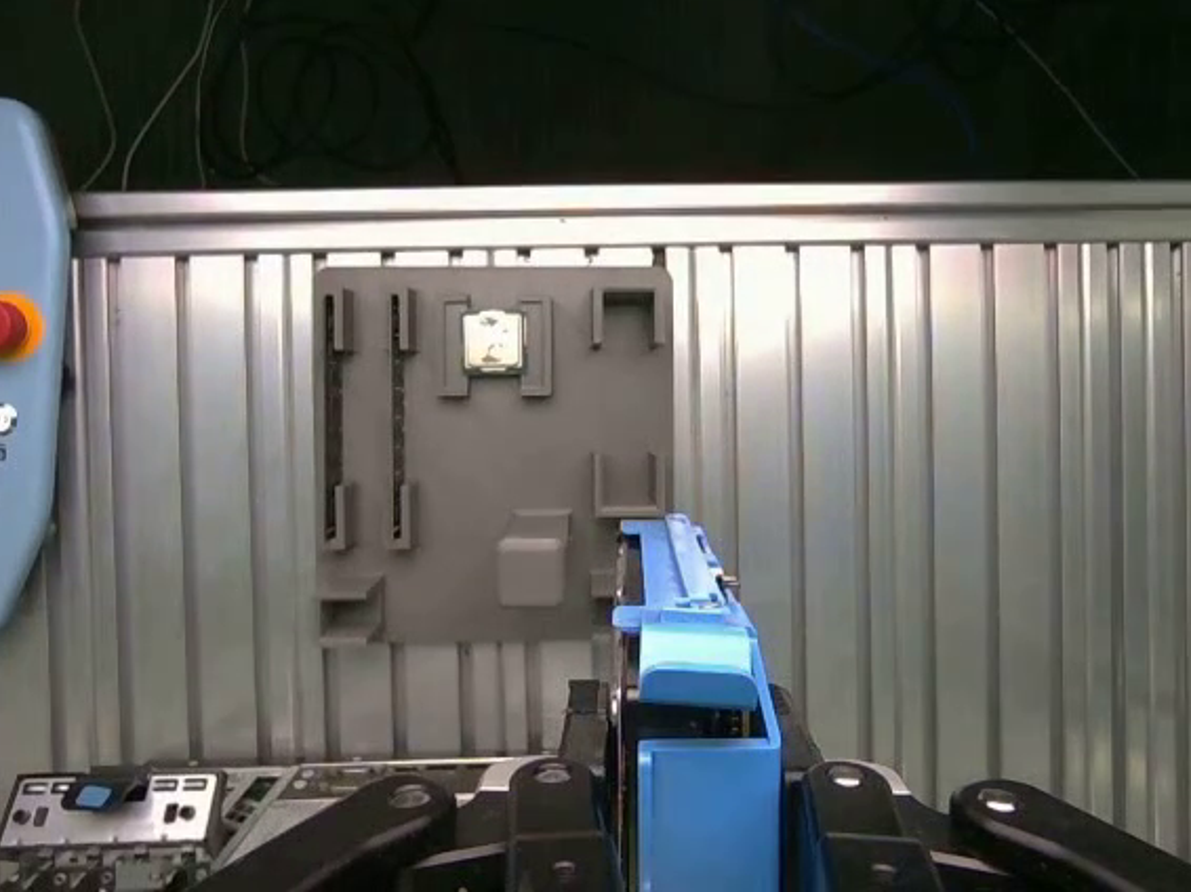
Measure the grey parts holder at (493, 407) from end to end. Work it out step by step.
Real span ~ 21.5 cm
Edges: (494, 270), (494, 640)
Span in the image = 640 - 270 = 370 px
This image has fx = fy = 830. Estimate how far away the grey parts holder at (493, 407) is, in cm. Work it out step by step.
Depth = focal length * real span / span in the image = 830 * 21.5 / 370 = 48.2 cm
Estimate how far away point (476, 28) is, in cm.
132.3
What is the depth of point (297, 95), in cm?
131.9
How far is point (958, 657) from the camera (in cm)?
50.6
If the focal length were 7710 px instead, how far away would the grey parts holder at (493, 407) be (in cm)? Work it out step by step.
Depth = focal length * real span / span in the image = 7710 * 21.5 / 370 = 448.0 cm
